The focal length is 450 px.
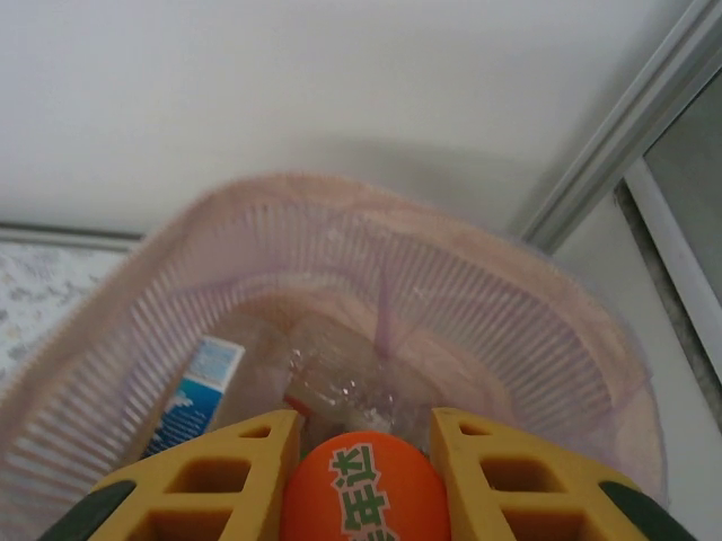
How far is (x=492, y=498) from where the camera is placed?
6.0 centimetres

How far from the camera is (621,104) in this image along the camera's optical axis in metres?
0.402

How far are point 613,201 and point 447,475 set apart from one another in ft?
1.629

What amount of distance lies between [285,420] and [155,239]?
5.80 inches

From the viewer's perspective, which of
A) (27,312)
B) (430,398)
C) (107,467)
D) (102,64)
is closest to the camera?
(107,467)

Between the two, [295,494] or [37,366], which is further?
[37,366]

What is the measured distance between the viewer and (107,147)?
471 millimetres

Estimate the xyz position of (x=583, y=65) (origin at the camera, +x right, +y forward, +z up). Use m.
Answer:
(0.200, 0.397, 0.184)

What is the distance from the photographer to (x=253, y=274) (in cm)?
27.6

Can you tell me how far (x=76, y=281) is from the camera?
0.507 m

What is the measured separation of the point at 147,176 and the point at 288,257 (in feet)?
1.050

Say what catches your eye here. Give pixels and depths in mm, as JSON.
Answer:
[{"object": "orange-label bottle", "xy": [361, 496], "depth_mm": 75}, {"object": "blue-label bottle", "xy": [204, 389], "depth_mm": 255}]

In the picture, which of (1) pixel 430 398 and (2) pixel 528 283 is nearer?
(2) pixel 528 283

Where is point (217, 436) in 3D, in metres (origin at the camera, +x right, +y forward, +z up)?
(-0.026, 0.078, -0.030)

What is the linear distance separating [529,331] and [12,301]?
0.531m

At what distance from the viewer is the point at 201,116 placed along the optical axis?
441mm

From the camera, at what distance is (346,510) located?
0.074 m

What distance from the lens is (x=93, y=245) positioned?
546 millimetres
